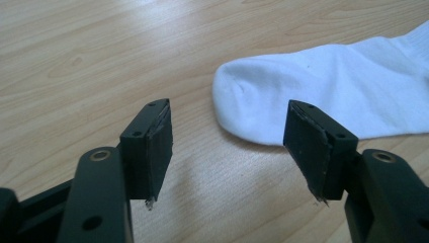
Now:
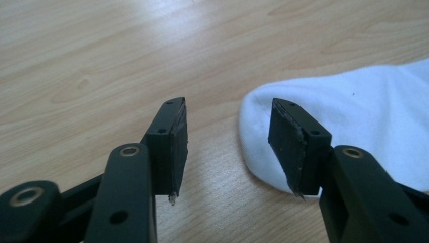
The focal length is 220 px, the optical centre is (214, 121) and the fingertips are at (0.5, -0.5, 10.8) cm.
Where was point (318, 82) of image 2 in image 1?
[280, 57]
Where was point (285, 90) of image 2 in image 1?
[252, 63]
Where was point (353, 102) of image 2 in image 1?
[307, 72]
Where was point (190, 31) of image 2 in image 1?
[173, 17]
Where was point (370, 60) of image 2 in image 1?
[326, 40]
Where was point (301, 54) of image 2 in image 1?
[268, 35]
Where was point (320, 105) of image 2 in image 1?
[279, 73]
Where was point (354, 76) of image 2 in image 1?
[310, 53]
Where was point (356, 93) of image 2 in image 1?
[310, 66]
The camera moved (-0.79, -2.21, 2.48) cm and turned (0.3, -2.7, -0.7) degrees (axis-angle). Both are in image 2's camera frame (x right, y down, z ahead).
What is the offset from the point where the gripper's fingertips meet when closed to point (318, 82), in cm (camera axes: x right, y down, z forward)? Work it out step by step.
Same point in image 1: (280, 57)
Lens distortion: small
With the camera's turn undone = (280, 57) rotated by (-0.3, 2.7, 0.7) degrees = (292, 58)
Shift in x = 292 - 318 = -26 px
Pixels from centre = 292 - 214 = 78 px
Depth = (focal length · move right - pixels from centre · move ahead) / shift = (220 · (-0.79) - 78 · 2.48) / (-26) = (-173.8 - 193.44) / (-26) = -367.24 / (-26) = 14.1 cm
Right of the camera = (x - centre x) · depth / focal length = (318 - 214) · 14.1 / 220 = 6.7 cm
Down from the camera = (y - centre y) · depth / focal length = (82 - 121) · 14.1 / 220 = -2.5 cm
Offset = (right, down, depth) - fingertips = (6.7, -2.5, 14.1) - (0.5, -0.5, 10.8) = (6.2, -2.0, 3.3) cm
Between the fingers? no
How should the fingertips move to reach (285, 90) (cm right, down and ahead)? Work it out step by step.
Same point in image 1: (252, 63)
Lens distortion: small
With the camera's turn undone = (252, 63) rotated by (-0.3, 2.7, 0.7) degrees = (263, 64)
Shift in y = 64 - 90 = -26 px
Pixels from centre = 64 - 121 = -57 px
Depth = (focal length · move down - pixels from centre · move ahead) / shift = (220 · (-2.21) - (-57) · 2.48) / (-26) = (-486.2 - (-141.36)) / (-26) = -344.84 / (-26) = 13.3 cm
Right of the camera = (x - centre x) · depth / focal length = (285 - 214) · 13.3 / 220 = 4.3 cm
Down from the camera = (y - centre y) · depth / focal length = (90 - 121) · 13.3 / 220 = -1.9 cm
Offset = (right, down, depth) - fingertips = (4.3, -1.9, 13.3) - (0.5, -0.5, 10.8) = (3.8, -1.4, 2.5) cm
Between the fingers? no
